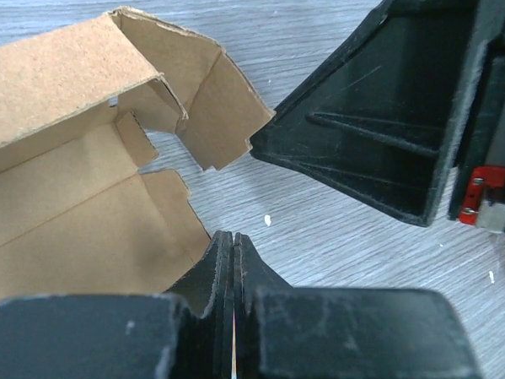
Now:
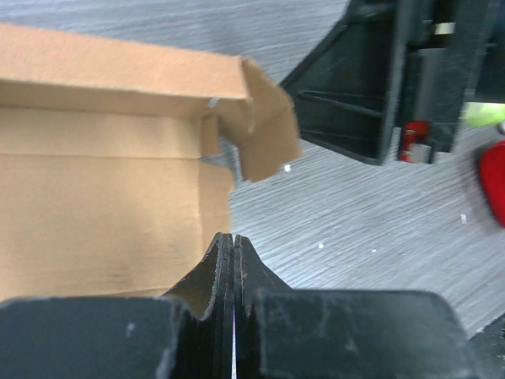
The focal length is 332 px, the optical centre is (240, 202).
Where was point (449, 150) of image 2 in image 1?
moved
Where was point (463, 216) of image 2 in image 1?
[491, 273]
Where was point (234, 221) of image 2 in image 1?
hidden
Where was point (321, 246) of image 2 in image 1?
hidden
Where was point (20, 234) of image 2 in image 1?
out of view
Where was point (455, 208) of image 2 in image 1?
[482, 264]
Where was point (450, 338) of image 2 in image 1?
on the gripper
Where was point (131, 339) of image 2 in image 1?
on the gripper
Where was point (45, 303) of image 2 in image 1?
on the gripper
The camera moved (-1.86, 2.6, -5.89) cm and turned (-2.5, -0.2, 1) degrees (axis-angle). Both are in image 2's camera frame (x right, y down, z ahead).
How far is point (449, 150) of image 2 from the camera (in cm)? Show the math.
Match in image 1: it moved, so can't triangulate
Estimated depth ≈ 13.0 cm
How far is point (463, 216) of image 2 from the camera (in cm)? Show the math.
Match in image 1: (491, 273)
Lens distortion: small
Corrected for the turn = (491, 273) rotated by (2.5, 0.2, -1) degrees = (492, 254)
Parallax in y = 254 − 216 = 38 px
Pixels from centre = 254 − 202 = 52 px
Depth = (focal length × move down − pixels from centre × move ahead) ÷ parallax = (332 × 2.6 − 52 × (-5.89)) ÷ 38 = (863.2 − (-306.28)) ÷ 38 = 1169.48 ÷ 38 = 30.8 cm
